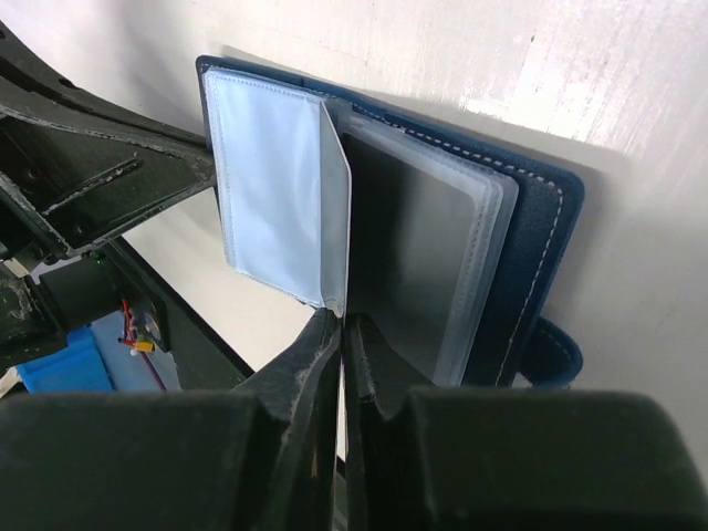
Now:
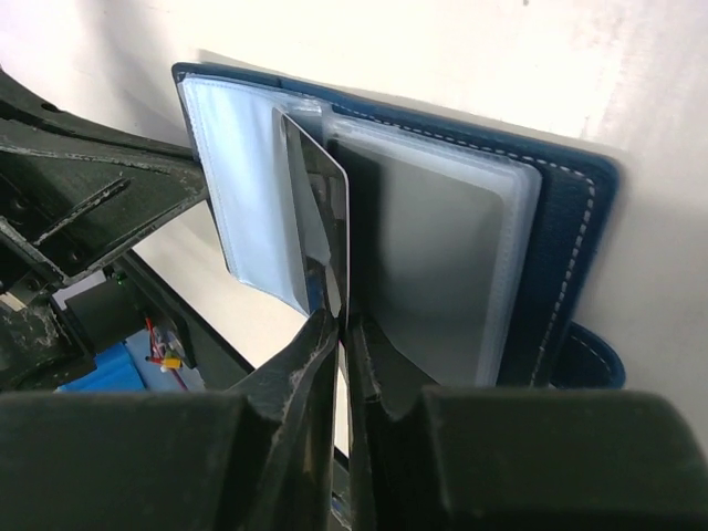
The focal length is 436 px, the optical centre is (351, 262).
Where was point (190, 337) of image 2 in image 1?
[168, 321]
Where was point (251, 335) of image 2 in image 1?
[236, 320]
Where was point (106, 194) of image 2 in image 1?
[119, 172]
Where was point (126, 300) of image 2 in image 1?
[104, 281]
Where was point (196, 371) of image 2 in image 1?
[169, 354]
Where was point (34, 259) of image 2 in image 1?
[41, 228]
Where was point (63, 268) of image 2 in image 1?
[69, 239]
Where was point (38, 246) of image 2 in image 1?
[46, 216]
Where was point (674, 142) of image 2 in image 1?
[640, 163]
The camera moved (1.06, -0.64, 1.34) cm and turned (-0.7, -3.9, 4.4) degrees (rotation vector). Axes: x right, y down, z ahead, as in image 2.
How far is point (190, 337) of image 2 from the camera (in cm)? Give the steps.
Same point in image 1: (168, 321)
Lens distortion: small
With the camera's turn undone = (168, 321) rotated by (0.7, 3.9, -4.4) degrees = (207, 327)
Shift in x = 207 - 190 = 17 px
Pixels from centre = 207 - 351 = -144 px
Depth = (focal length * move right - pixels from centre * move ahead) / shift = (436 * 1.06 - (-144) * 1.34) / 17 = (462.16 - (-192.96)) / 17 = 655.12 / 17 = 38.5 cm
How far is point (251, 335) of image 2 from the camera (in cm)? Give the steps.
Same point in image 1: (236, 320)
Lens distortion: small
With the camera's turn undone = (236, 320) rotated by (0.7, 3.9, -4.4) degrees = (272, 321)
Shift in x = 272 - 251 = 21 px
Pixels from centre = 272 - 351 = -79 px
Depth = (focal length * move right - pixels from centre * move ahead) / shift = (436 * 1.06 - (-79) * 1.34) / 21 = (462.16 - (-105.86)) / 21 = 568.02 / 21 = 27.0 cm
